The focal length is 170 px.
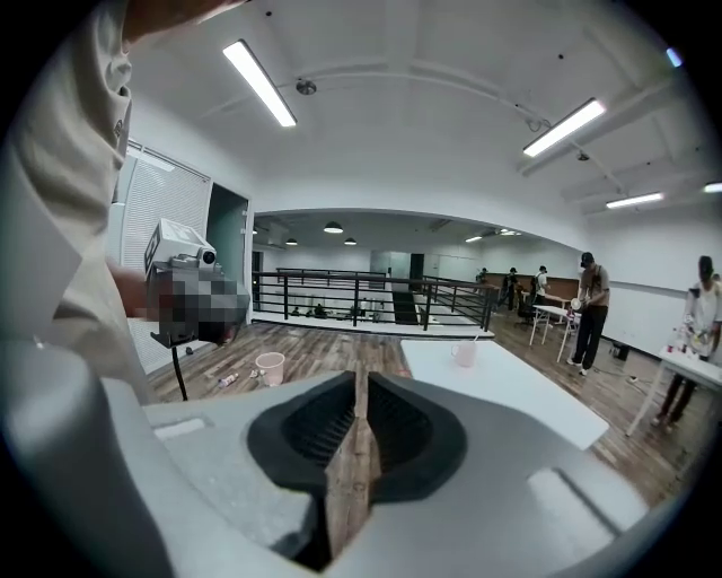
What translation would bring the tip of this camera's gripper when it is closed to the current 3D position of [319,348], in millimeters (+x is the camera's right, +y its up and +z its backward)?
(-591, -812, -2143)

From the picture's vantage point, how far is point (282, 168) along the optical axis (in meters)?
2.636

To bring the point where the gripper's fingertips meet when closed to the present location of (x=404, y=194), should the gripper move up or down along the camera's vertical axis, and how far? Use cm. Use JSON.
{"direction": "up", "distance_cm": 157.7}

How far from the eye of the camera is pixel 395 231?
7409 millimetres

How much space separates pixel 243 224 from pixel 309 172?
4.960ft

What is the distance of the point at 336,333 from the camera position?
9.163ft

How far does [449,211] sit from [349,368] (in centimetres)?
285.2

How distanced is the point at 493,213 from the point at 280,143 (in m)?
4.239

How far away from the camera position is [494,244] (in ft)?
21.522

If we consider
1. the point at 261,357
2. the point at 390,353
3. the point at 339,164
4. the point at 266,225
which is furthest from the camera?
the point at 266,225

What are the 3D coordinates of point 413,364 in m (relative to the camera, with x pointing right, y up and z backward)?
(0.221, -0.341, -0.689)

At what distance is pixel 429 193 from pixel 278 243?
18.193ft

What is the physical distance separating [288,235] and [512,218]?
832.8 centimetres

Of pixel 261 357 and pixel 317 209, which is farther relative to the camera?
pixel 317 209

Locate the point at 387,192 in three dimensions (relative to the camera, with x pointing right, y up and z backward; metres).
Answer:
(0.411, 1.560, -2.610)

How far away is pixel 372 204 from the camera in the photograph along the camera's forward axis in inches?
104.66

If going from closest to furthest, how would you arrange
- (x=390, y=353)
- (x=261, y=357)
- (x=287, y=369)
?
(x=261, y=357) → (x=287, y=369) → (x=390, y=353)

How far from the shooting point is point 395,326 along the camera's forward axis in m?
3.181

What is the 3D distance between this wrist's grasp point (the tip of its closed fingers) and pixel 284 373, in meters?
1.938

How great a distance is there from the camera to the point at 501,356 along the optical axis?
2.383 feet

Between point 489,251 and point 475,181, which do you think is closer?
point 475,181

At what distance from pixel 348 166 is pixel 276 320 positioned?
306.7 cm

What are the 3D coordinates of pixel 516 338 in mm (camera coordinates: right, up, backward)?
(3123, -1061, -2693)

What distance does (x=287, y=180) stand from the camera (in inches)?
105.14

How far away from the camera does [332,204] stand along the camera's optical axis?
270.0cm

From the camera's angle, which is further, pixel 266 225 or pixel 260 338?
pixel 266 225

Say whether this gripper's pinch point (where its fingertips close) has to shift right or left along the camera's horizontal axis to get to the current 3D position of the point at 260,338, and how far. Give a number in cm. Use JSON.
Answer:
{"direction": "left", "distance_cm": 158.5}
